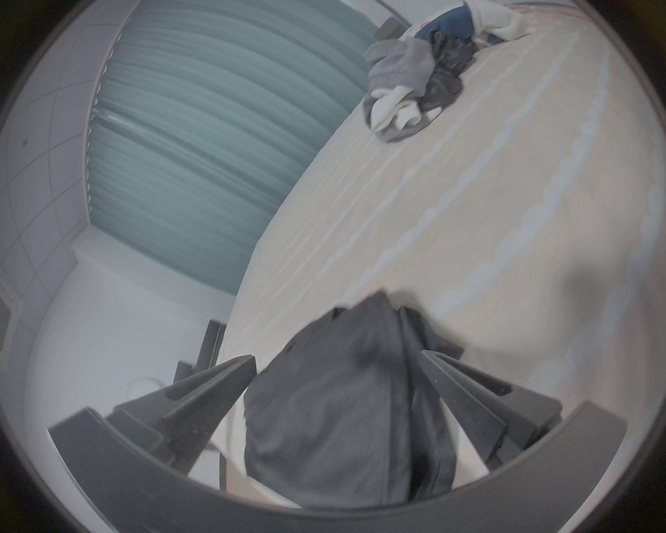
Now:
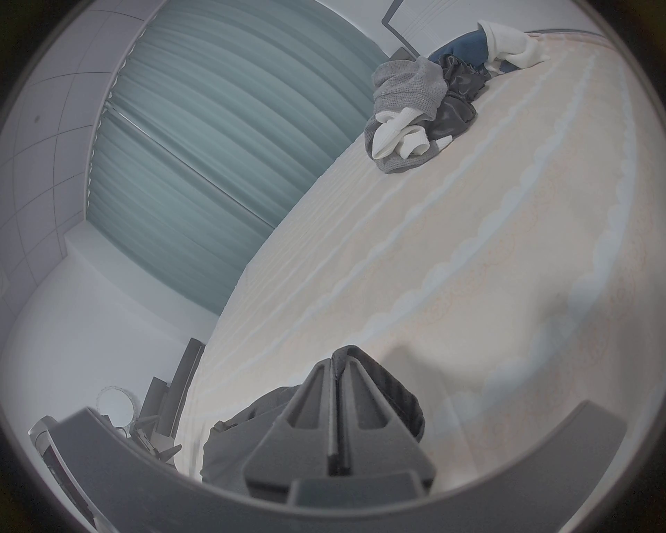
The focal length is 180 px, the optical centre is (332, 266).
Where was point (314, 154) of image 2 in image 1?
[313, 129]
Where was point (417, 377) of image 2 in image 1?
[417, 285]
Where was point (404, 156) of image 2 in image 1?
[399, 127]
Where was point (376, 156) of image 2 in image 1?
[375, 129]
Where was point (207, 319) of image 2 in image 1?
[224, 300]
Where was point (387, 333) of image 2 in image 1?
[394, 262]
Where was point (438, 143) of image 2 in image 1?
[428, 114]
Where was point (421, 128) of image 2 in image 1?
[413, 102]
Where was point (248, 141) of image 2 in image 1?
[245, 122]
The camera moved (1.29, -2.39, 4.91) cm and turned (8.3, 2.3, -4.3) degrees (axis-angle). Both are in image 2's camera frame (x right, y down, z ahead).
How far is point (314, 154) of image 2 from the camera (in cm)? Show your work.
Match in image 1: (313, 129)
Lens distortion: too large to triangulate
Depth ~ 125.5 cm
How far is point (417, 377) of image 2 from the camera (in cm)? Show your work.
Match in image 1: (417, 285)
Lens distortion: too large to triangulate
Depth ~ 8.9 cm
